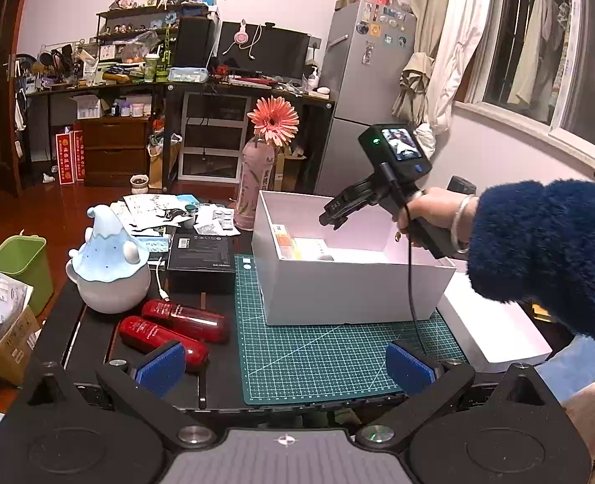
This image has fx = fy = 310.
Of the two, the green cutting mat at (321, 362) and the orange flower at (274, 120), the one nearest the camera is the green cutting mat.
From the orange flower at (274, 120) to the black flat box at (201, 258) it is 28.3 cm.
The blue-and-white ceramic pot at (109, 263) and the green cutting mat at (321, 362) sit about 29.8 cm from each other.
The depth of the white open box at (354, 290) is 41.5 cm.
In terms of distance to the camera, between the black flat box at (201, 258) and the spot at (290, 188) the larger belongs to the spot at (290, 188).
